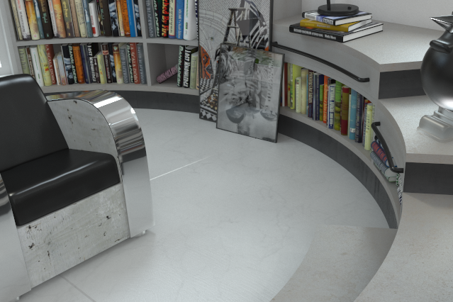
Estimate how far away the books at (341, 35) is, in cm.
356.8
